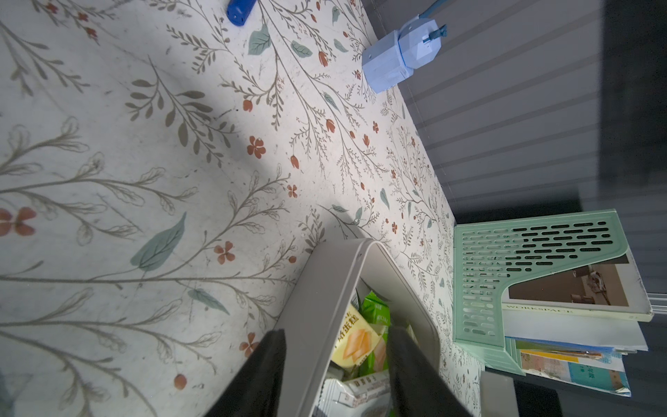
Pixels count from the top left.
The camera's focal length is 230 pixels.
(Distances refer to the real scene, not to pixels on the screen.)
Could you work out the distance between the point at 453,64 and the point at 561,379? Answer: About 28.2in, straight-line.
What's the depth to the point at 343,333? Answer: Maybe 7.4in.
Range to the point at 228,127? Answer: The camera is 6.7in from the point at 228,127.
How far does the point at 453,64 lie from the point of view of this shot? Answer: About 16.3in.
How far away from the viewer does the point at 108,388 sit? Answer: It's about 4.3in away.
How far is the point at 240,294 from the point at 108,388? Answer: Looks like 2.8in.
